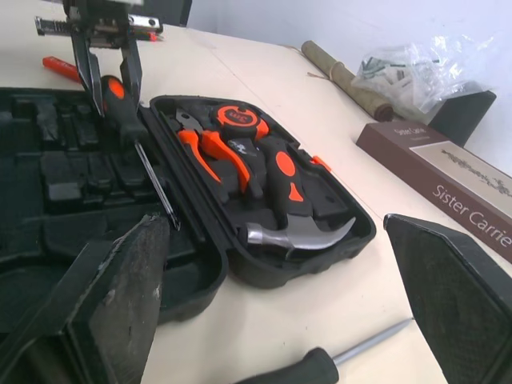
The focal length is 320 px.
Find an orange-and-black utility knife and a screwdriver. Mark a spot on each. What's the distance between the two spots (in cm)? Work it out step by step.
Orange-and-black utility knife: at (238, 122), depth ≈ 34.6 cm
Screwdriver: at (120, 110), depth ≈ 27.0 cm
Difference across the image ≈ 9.8 cm
Depth difference = 34.6 - 27.0 = 7.6 cm
Straight-line distance = √(difference across the image² + depth difference²) = √(9.8² + 7.6²) = 12.4 cm
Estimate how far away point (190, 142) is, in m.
0.29
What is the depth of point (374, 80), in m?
0.60
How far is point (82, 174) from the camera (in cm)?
22.8
